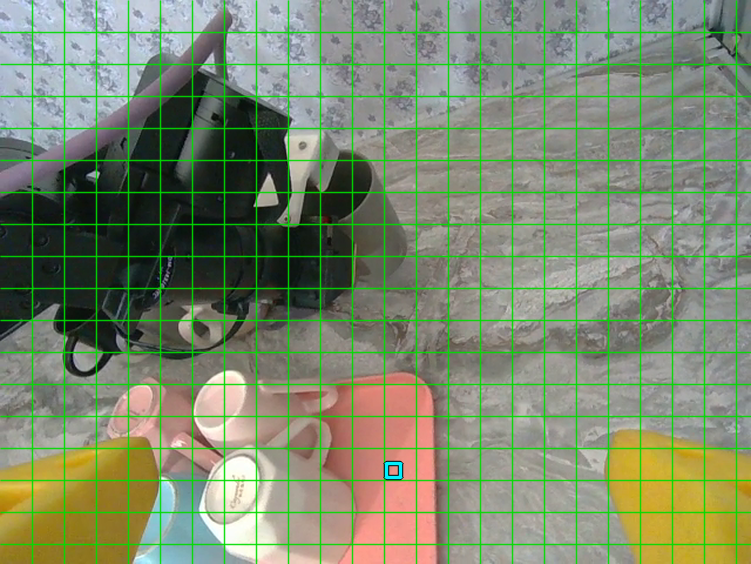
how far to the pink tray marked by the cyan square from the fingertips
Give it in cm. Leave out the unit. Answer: 32.1
